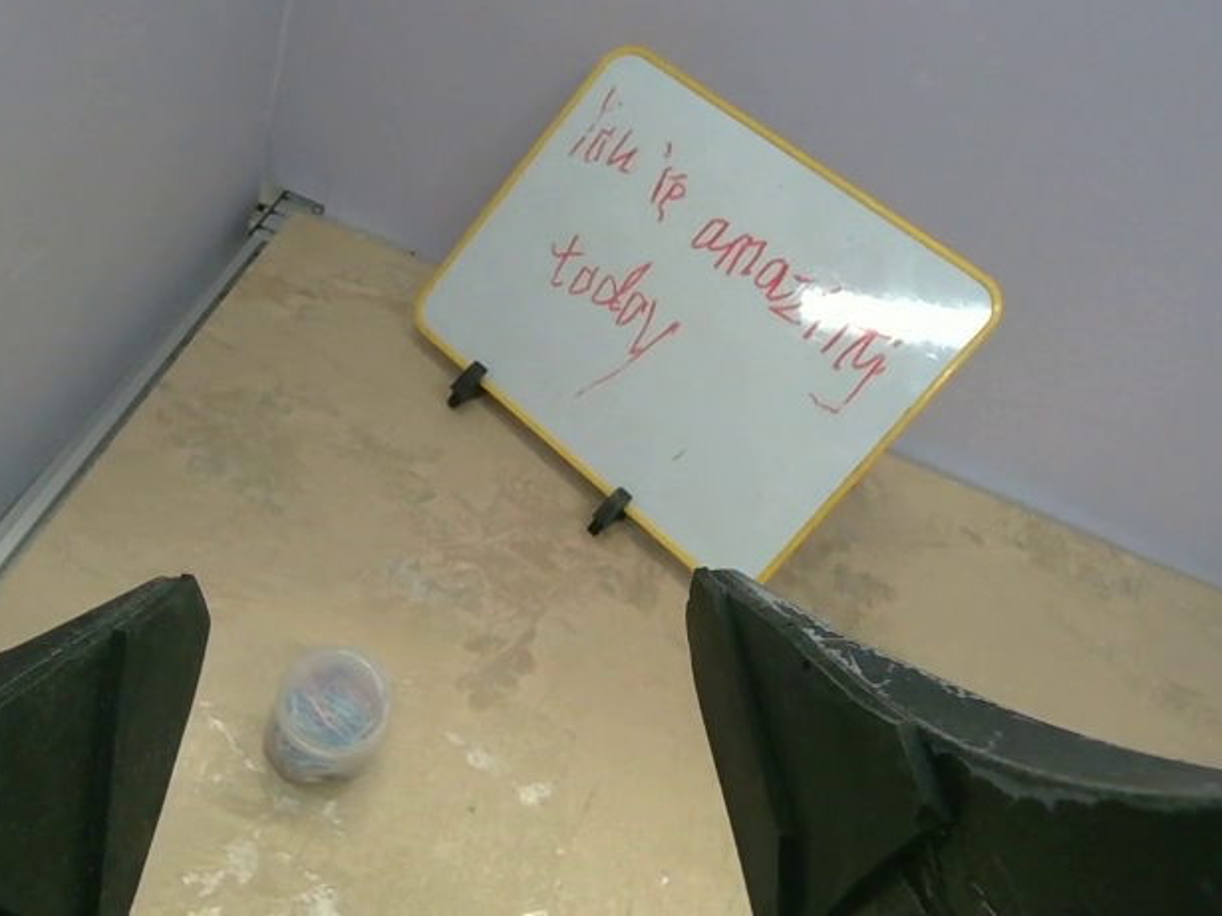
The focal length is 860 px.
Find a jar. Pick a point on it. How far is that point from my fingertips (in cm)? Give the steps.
Where the fingertips would meet: pixel (448, 592), depth ≈ 14.8 cm
Jar: pixel (324, 714), depth ≈ 44.5 cm
Ahead = object depth − fingertip depth = 44.5 − 14.8 = 29.7 cm
Right of the fingertips ≈ -8.0 cm
Down from the fingertips ≈ 11.4 cm
Total distance = √(ahead² + right² + down²) = √(29.7² + (-8.0)² + 11.4²) = 32.8 cm
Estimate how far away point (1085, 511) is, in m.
0.86
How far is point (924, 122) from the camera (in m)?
0.65
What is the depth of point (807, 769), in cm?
9.8
